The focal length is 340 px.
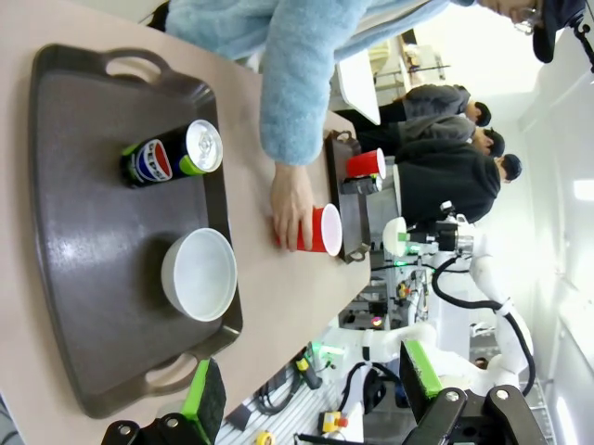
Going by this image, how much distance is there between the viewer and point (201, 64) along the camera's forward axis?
51.7 centimetres

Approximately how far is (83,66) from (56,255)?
8.35 inches

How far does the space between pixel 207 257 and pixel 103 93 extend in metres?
0.253

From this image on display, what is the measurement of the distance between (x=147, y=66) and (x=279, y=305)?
49.6cm

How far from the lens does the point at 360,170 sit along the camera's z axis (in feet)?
3.270

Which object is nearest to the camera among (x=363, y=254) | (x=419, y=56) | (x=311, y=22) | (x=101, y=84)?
(x=101, y=84)

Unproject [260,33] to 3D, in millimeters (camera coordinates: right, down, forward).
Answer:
(-56, -374, 567)

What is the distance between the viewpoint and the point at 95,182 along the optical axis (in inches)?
13.11

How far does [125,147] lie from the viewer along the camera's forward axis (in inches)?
14.61

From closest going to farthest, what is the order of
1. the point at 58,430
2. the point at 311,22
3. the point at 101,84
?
the point at 58,430 < the point at 101,84 < the point at 311,22

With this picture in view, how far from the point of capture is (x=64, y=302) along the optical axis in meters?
0.290

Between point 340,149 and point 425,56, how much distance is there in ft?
13.992

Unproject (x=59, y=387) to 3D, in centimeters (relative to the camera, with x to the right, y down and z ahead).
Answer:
(-24.1, 16.6, 26.7)

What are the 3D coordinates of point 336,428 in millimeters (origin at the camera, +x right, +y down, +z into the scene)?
(176, 751, 1111)

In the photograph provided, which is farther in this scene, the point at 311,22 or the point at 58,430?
the point at 311,22

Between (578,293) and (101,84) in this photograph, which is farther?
(578,293)

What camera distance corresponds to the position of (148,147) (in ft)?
1.065

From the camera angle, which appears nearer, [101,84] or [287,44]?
[101,84]

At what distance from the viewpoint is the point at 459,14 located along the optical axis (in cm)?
331.8

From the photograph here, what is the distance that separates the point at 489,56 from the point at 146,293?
457.7 cm

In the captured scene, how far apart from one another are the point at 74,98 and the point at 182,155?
0.154 meters

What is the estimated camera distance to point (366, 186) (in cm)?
100.7

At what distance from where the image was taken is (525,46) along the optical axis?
274.2 cm
